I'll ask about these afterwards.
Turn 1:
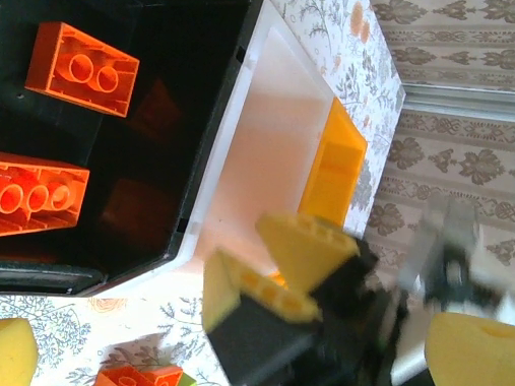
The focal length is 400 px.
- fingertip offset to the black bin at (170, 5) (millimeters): left 31, up 68 and forward 166
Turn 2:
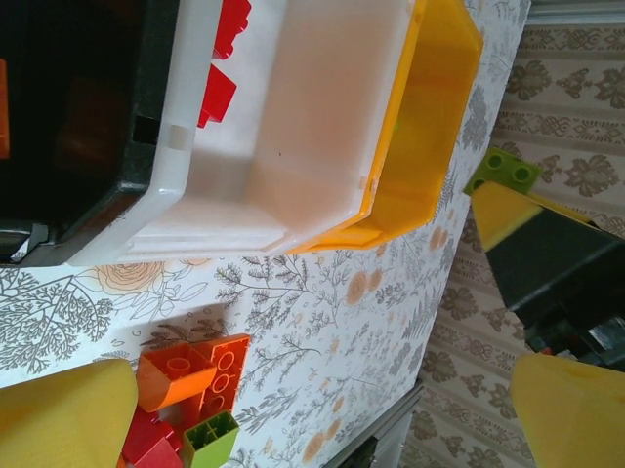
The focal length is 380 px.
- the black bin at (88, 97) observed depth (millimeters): 107
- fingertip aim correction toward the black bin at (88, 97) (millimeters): left 67 and up 60
